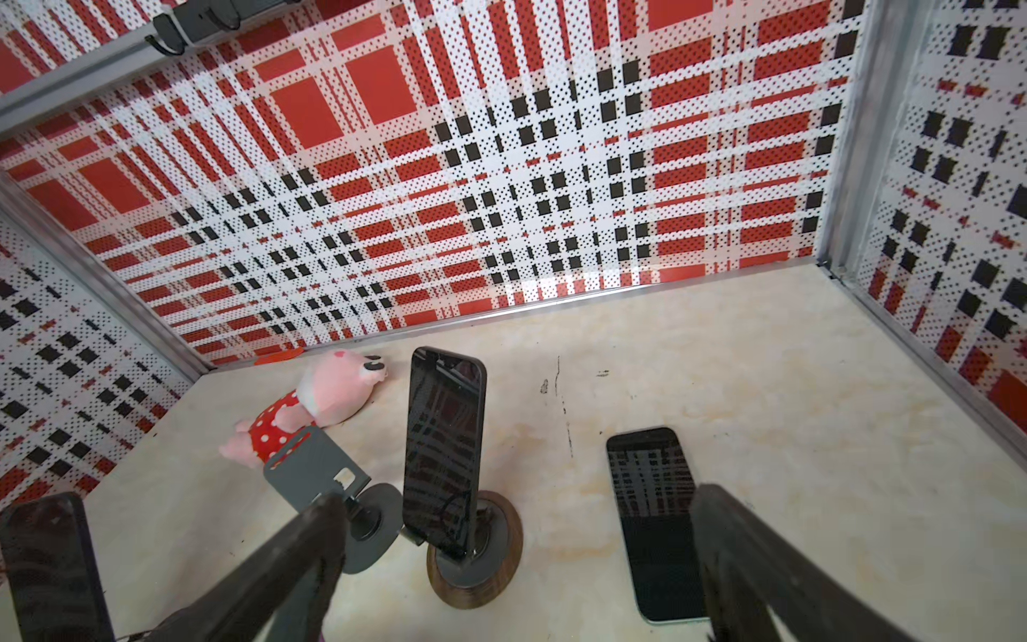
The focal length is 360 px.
[request] Which way, right or left, is the correct direction to pan the camera to centre the pink plush toy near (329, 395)?
[reply] Left
[request] In a left-right mirrored copy of this photo, which side shows the pink plush toy, right or left?
[reply] Right
[request] A rangefinder aimed at the pink plush toy accidentally measured the phone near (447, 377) instead. Is the resulting reading for the pink plush toy too high or too low?
[reply] Too low
[request] Moving at the same steady speed straight from the camera, which could the gripper reach last, the pink plush toy or the phone?
[reply] The pink plush toy
